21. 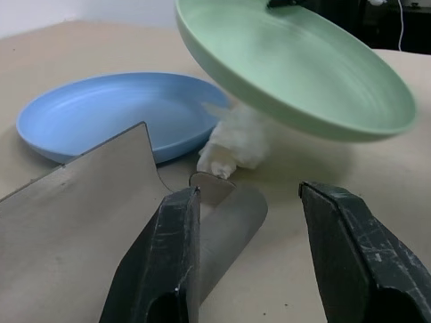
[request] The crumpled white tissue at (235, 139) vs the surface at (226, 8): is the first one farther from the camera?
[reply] nope
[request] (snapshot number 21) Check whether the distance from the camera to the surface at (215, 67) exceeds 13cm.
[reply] yep
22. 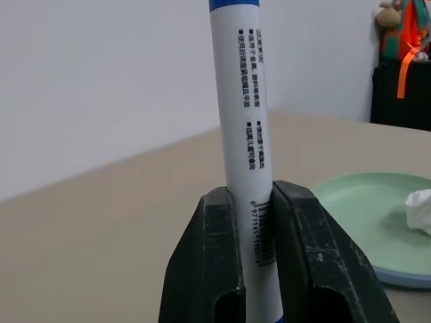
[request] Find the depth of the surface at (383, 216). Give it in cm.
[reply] 40.0cm
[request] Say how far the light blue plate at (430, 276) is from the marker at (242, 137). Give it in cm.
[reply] 27.5cm
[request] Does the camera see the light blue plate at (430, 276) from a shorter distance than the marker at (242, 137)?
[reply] nope
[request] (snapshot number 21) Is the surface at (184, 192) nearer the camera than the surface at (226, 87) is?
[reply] yep
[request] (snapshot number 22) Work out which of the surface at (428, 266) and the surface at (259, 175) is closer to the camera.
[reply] the surface at (259, 175)
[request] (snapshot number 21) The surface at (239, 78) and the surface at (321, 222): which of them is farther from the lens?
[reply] the surface at (239, 78)
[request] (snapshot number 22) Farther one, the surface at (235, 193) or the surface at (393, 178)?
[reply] the surface at (393, 178)
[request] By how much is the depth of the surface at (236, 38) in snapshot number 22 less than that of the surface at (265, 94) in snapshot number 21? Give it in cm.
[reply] 11.2cm
